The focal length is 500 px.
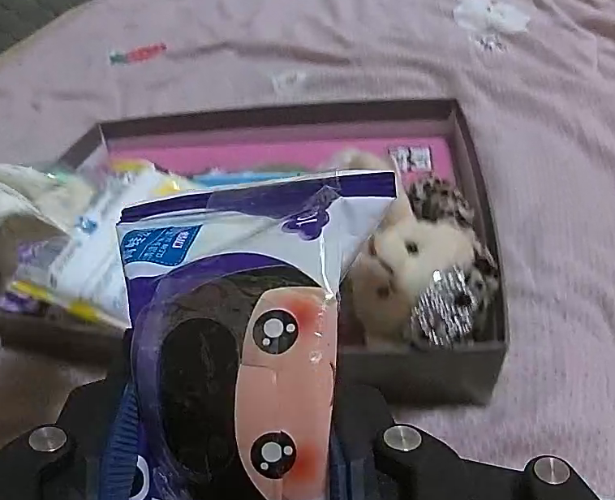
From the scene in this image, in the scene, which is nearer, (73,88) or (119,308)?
(119,308)

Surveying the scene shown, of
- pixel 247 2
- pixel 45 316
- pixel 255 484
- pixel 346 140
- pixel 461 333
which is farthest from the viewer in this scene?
pixel 247 2

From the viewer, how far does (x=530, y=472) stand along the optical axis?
0.241 feet

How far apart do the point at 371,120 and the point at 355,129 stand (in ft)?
0.04

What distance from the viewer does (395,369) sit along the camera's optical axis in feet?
0.62

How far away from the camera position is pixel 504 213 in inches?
11.26

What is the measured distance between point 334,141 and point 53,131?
0.946 feet

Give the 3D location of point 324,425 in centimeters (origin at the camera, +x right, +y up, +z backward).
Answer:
(0.4, -3.2, -8.8)

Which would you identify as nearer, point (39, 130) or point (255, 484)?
point (255, 484)

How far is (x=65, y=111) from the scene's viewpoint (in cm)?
48.0

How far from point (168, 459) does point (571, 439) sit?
0.16m

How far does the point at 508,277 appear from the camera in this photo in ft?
0.82

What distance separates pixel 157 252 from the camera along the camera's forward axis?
0.12m

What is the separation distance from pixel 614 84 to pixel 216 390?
45.3 centimetres

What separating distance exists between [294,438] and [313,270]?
0.03 metres

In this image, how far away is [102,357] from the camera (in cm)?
22.0

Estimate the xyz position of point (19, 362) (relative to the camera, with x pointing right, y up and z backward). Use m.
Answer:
(-0.152, -0.064, -0.233)

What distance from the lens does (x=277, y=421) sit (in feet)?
0.29

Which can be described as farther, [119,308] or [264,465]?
[119,308]

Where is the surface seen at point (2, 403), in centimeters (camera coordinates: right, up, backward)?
(-15.6, -8.4, -21.9)

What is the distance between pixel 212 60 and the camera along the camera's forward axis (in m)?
0.51

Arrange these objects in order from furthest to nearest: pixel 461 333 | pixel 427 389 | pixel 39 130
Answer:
pixel 39 130, pixel 427 389, pixel 461 333

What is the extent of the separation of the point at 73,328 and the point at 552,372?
0.22 meters
